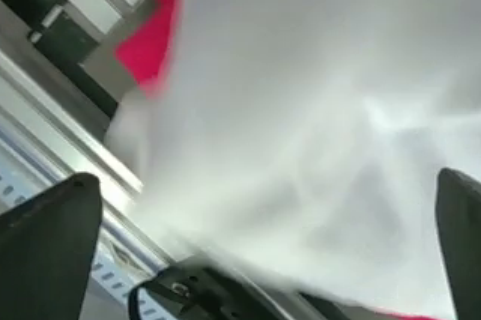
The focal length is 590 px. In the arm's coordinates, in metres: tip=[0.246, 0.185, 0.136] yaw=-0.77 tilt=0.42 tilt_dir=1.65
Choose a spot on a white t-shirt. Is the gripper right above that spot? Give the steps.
White t-shirt: at (435, 48)
Spot straight below the gripper: (315, 85)
Gap right in the picture ≈ 0.034 m
Gap up in the picture ≈ 0.016 m
Picture right, in the arm's axes = (cos(yaw), sin(yaw)) = (cos(-0.77), sin(-0.77)) = (0.718, -0.696)
Picture up, in the arm's axes = (-sin(yaw), cos(yaw)) = (0.696, 0.718)
Move = gap right × picture right + gap up × picture up = 0.034 × (0.718, -0.696) + 0.016 × (0.696, 0.718) = (0.036, -0.012) m
New position = tip + move = (0.246, 0.185) + (0.036, -0.012) = (0.282, 0.173) m
Distance to move = √(0.036² + (-0.012)²) = 0.038 m
Lined up (within 0.02 m)? 0.038 ≥ 0.02, so no
